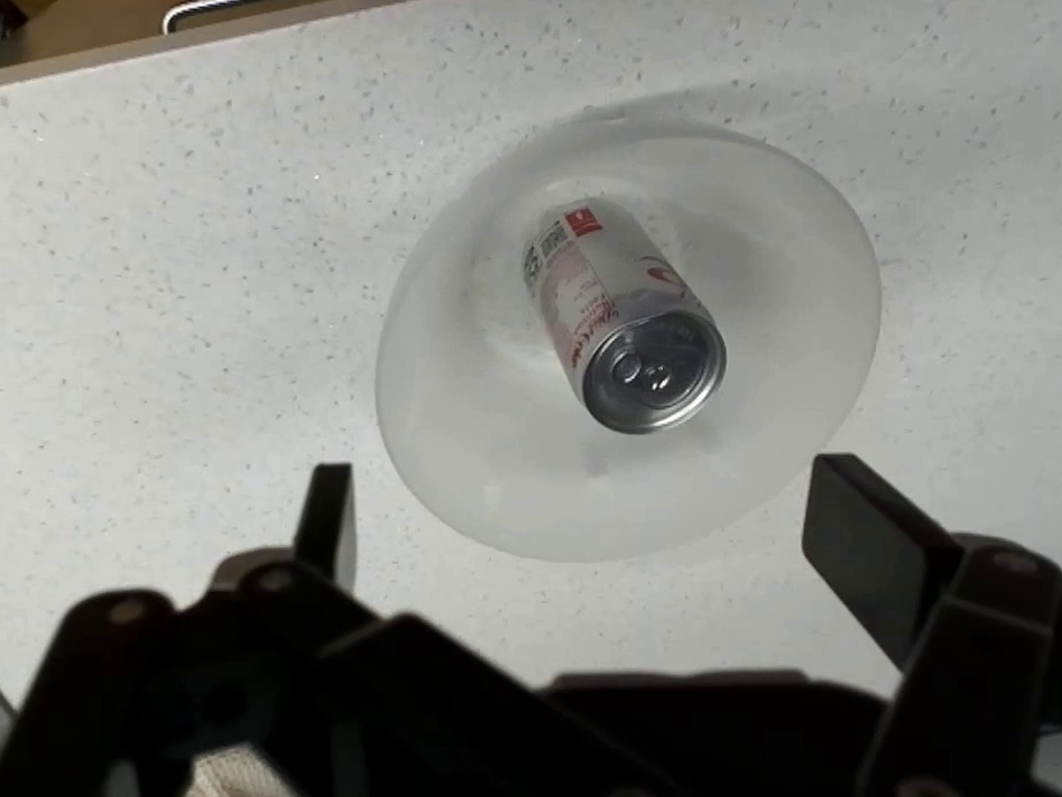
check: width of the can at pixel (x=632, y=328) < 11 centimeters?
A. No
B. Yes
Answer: B
